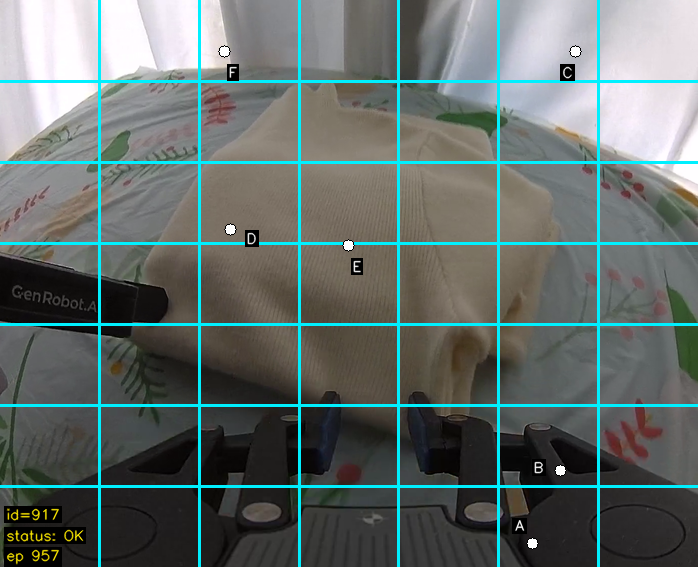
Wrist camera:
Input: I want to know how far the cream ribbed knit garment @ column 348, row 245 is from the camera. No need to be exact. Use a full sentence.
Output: The cream ribbed knit garment @ column 348, row 245 lies at roughly 182 mm from the camera.
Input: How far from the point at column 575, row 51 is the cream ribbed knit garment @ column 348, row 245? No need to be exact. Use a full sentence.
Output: Between the cream ribbed knit garment @ column 348, row 245 and the point at column 575, row 51, the distance is 407 mm.
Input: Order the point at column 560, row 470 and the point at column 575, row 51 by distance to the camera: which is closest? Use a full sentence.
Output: Weighing the point at column 560, row 470 against the point at column 575, row 51 for camera distance, the nearer is the point at column 560, row 470.
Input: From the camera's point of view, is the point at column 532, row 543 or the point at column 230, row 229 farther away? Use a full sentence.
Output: Of the pair the point at column 230, row 229 and the point at column 532, row 543, the one farther out is the point at column 230, row 229.
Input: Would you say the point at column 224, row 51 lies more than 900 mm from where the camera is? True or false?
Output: false
